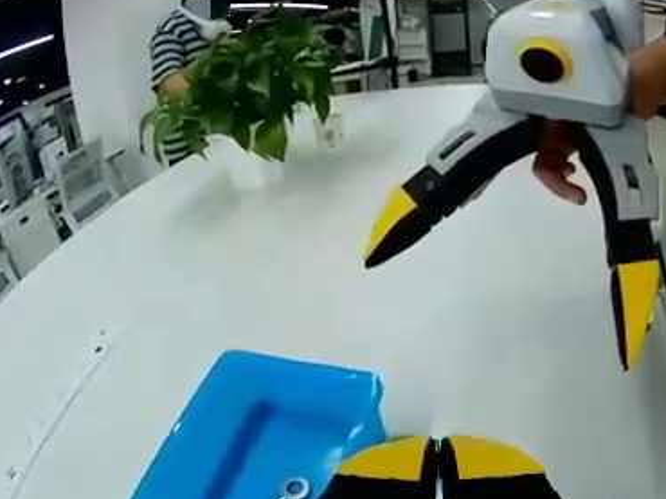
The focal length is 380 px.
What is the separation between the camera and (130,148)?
265.1cm

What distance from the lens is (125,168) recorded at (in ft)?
8.788

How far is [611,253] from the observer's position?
14.5 centimetres

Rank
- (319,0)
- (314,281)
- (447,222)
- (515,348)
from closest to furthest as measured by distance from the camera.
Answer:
(515,348)
(314,281)
(447,222)
(319,0)

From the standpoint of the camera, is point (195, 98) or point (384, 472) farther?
point (195, 98)

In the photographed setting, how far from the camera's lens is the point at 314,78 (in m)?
0.614

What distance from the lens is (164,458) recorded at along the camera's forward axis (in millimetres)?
195

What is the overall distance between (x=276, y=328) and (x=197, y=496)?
18.0cm

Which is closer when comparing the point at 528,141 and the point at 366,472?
the point at 366,472

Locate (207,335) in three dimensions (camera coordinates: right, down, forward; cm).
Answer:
(-13.3, 8.5, 37.3)

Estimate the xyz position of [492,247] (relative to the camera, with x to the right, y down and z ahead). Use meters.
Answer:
(0.173, -0.003, 0.391)

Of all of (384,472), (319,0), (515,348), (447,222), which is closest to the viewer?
(384,472)

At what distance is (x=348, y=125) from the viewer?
43.96 inches

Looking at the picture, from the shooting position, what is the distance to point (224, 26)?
132.1cm

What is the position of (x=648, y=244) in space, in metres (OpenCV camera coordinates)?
(0.142, -0.004, 0.130)

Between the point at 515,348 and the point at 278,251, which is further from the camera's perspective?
the point at 278,251

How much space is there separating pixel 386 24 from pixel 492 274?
1.829 meters

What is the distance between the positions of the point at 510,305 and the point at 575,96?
0.207m

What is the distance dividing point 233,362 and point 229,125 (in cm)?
44.9

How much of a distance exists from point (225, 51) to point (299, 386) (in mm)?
620

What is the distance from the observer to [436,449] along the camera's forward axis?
105mm

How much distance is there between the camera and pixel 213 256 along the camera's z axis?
52.9 cm

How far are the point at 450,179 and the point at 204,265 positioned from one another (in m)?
0.392
